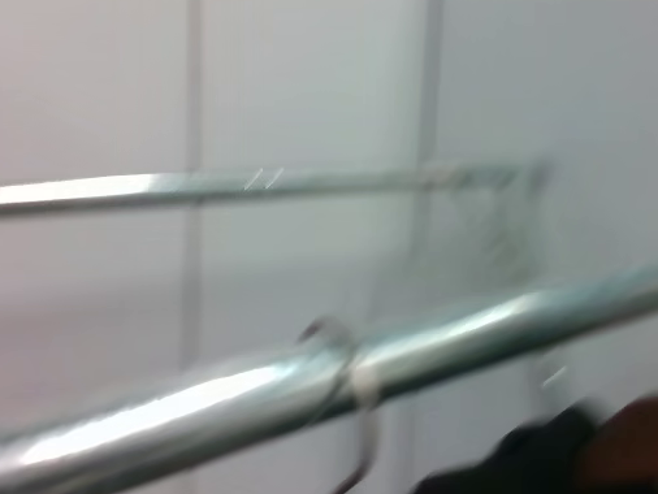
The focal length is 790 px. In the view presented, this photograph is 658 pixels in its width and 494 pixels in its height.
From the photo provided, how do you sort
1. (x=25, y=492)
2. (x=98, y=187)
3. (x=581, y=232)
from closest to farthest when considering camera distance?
1. (x=25, y=492)
2. (x=98, y=187)
3. (x=581, y=232)

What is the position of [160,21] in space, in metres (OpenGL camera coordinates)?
(-0.173, 0.233, -0.828)

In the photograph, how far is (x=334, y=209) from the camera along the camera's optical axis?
41.13 inches

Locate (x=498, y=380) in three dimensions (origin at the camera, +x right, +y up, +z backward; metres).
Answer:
(0.237, -0.186, -1.108)

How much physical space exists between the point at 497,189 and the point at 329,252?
0.233 meters

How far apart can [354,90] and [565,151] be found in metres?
0.281

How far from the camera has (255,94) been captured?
0.928 meters

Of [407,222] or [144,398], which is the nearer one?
[144,398]

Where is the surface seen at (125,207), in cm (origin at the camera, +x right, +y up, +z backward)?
(-17.2, 3.4, -68.0)

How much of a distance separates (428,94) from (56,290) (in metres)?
0.590

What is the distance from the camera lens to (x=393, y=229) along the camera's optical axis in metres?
1.128

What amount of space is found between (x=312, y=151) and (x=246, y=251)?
0.517 feet

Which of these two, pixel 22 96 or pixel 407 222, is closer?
pixel 22 96

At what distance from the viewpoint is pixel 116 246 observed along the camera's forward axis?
843 millimetres

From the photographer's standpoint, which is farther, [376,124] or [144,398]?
[376,124]

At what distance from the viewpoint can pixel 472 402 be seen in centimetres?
114.7

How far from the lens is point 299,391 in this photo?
0.241m

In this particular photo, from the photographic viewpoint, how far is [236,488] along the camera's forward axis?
3.320ft

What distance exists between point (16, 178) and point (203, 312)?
0.259 metres

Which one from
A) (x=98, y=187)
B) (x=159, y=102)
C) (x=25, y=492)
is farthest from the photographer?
(x=159, y=102)

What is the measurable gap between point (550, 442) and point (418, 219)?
26.14 inches

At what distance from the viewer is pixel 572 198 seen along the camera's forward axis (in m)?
1.006

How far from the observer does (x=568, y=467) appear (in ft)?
1.641
